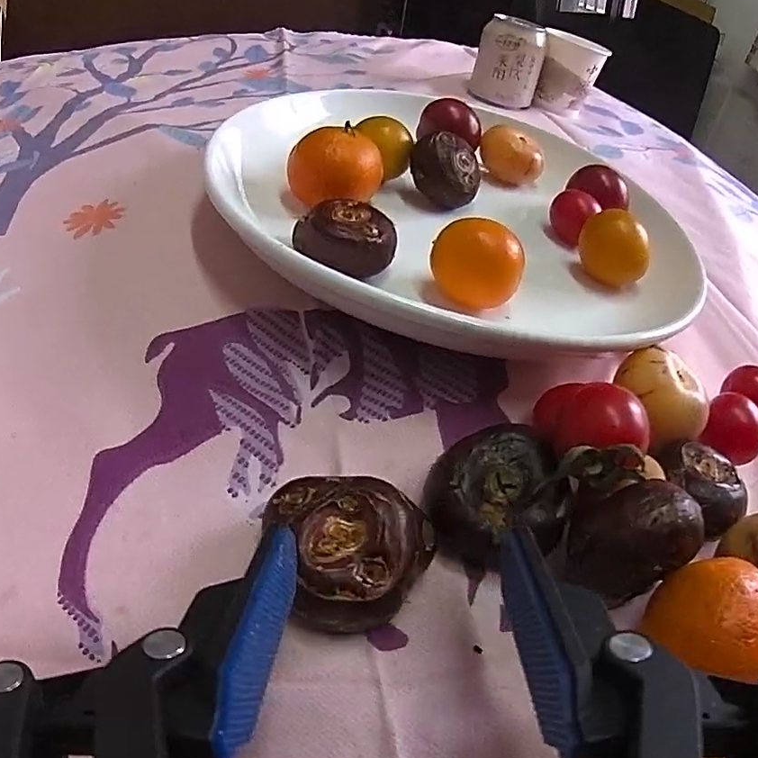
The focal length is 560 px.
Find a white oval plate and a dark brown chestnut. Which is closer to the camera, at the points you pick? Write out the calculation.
White oval plate: pixel (558, 310), depth ≈ 23.7 cm
Dark brown chestnut: pixel (363, 542), depth ≈ 13.3 cm
Comparison: 13.3 < 23.7
Closer to the camera: dark brown chestnut
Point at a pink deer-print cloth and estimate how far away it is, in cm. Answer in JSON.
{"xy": [3, 400], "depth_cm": 15.8}
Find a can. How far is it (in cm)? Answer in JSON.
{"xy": [513, 46], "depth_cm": 43.5}
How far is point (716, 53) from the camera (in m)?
1.211
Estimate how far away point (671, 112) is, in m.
1.321
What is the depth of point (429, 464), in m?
0.177
